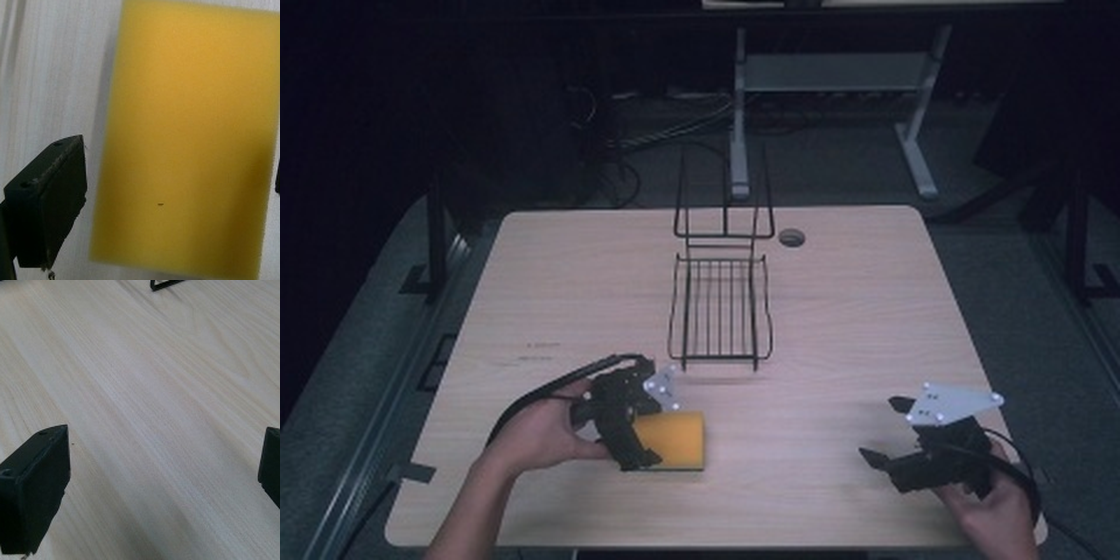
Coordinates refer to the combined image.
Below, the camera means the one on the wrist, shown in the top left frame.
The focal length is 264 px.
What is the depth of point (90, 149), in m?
0.142
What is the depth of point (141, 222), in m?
0.107
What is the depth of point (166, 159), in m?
0.107
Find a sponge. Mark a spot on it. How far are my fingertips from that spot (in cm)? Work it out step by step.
Where the fingertips would meet: at (181, 152), depth ~ 11.4 cm
Sponge: at (193, 140), depth ~ 10.7 cm
Ahead = object depth - fingertip depth = 10.7 - 11.4 = -0.7 cm
Right of the fingertips ~ 0.4 cm
Down from the fingertips ~ -0.5 cm
Total distance = sqrt(ahead**2 + right**2 + down**2) = sqrt((-0.7)**2 + 0.4**2 + (-0.5)**2) = 0.9 cm
